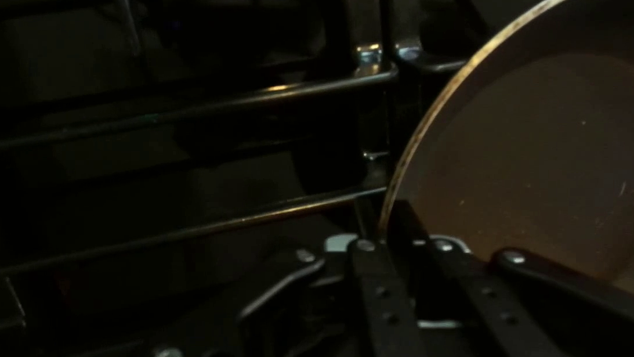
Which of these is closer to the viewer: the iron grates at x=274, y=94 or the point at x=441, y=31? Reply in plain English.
The iron grates at x=274, y=94 is nearer.

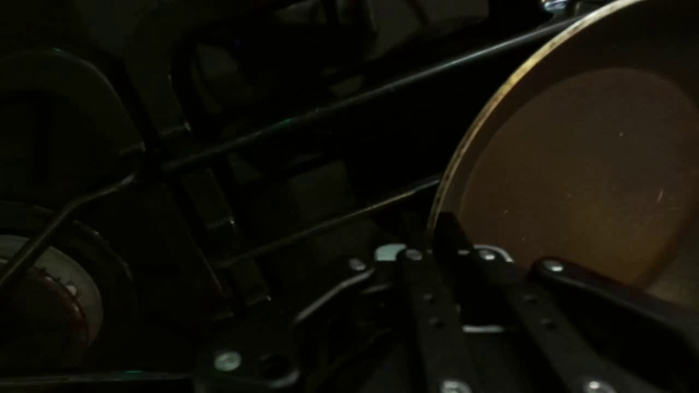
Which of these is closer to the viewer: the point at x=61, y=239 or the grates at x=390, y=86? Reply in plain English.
The grates at x=390, y=86 is nearer.

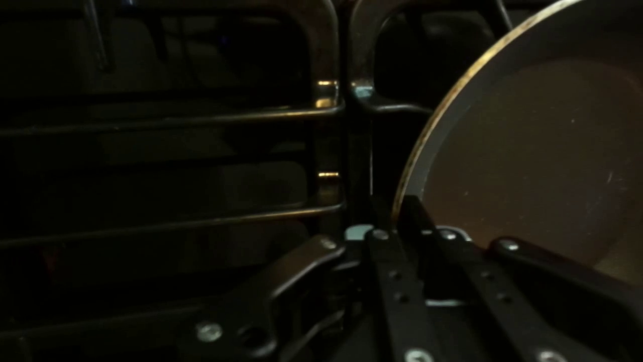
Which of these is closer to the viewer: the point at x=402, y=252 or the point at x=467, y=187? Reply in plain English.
The point at x=402, y=252 is nearer.

